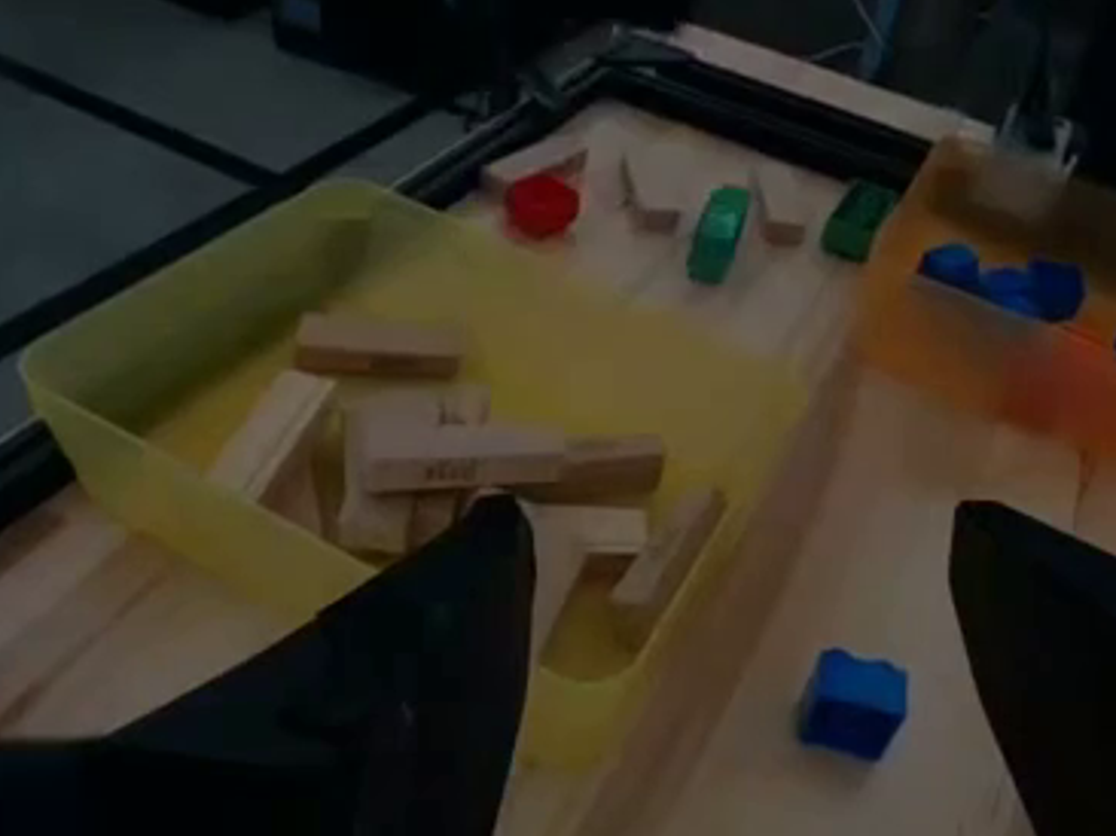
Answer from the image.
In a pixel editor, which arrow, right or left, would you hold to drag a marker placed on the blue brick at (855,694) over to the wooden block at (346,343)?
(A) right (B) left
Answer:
(B) left
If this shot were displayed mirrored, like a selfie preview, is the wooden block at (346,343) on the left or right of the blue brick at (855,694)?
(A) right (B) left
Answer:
(A) right
